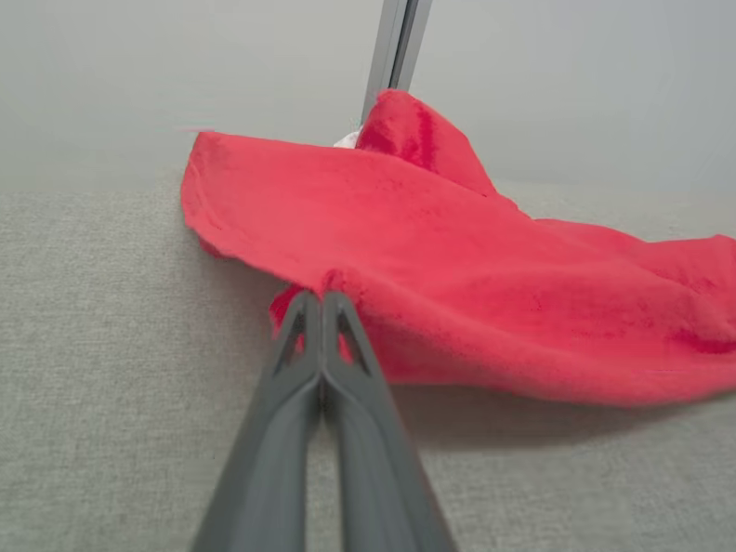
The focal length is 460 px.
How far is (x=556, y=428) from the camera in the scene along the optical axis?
19.1 cm

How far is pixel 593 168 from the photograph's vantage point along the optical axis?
795 mm

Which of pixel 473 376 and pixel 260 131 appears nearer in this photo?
pixel 473 376

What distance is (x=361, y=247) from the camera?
0.705ft

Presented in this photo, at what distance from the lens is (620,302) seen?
210 mm

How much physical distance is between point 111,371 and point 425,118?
0.746 ft

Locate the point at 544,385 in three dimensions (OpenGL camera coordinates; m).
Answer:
(0.064, -0.040, -0.171)

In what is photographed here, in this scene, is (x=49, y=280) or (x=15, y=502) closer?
(x=15, y=502)

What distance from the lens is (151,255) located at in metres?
0.232

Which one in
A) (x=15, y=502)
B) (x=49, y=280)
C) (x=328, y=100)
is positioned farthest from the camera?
(x=328, y=100)

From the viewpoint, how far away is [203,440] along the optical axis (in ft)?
0.514

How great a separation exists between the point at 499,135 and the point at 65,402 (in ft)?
2.297

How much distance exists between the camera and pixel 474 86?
2.190ft

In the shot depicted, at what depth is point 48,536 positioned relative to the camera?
0.409 feet

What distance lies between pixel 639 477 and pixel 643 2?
0.695m

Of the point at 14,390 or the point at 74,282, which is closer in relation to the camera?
the point at 14,390

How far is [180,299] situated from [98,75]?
480 millimetres

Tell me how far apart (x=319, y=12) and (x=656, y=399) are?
544mm

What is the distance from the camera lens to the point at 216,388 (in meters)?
0.174

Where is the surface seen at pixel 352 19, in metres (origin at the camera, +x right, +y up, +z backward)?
(-0.020, 0.320, -0.563)

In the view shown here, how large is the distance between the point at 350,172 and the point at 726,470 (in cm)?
21.9

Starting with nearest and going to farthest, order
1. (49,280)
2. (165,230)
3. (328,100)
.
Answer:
(49,280)
(165,230)
(328,100)

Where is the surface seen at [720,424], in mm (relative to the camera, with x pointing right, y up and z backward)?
(159, -67, -213)
